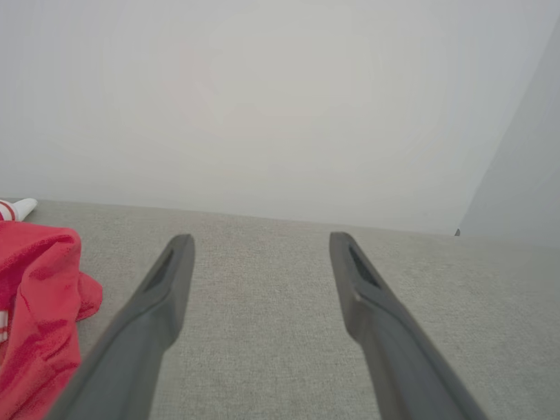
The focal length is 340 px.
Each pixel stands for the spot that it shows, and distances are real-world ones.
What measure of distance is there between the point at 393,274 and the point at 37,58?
57.5cm

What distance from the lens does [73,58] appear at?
0.48 meters

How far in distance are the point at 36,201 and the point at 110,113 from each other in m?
0.20

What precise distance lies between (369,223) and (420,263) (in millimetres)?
346

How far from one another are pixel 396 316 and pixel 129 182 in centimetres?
60.4

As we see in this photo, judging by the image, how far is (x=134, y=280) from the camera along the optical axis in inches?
12.03

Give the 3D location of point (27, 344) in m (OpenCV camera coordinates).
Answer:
(-0.140, 0.075, 0.183)

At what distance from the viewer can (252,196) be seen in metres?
0.66

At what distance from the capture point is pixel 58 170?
21.98 inches

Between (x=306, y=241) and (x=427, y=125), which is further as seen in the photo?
(x=427, y=125)

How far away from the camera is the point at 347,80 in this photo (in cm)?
58.2

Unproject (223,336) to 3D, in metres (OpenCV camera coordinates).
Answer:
(-0.045, 0.099, 0.271)

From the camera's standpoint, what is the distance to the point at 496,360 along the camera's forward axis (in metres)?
0.30

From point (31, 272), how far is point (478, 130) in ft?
2.50

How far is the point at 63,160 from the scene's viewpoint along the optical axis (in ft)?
1.81

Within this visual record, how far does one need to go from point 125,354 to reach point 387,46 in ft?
2.05

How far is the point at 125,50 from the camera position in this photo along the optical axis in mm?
487

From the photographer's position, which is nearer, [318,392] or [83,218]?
[318,392]

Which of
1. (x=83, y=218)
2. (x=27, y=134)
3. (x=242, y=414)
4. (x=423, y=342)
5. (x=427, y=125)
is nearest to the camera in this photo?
(x=423, y=342)

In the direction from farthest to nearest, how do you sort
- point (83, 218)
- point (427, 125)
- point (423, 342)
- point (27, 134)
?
point (427, 125)
point (27, 134)
point (83, 218)
point (423, 342)

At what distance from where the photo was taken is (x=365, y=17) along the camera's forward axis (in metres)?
0.53

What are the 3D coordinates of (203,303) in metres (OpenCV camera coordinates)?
(-0.067, 0.081, 0.297)

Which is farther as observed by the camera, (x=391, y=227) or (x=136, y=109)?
(x=391, y=227)
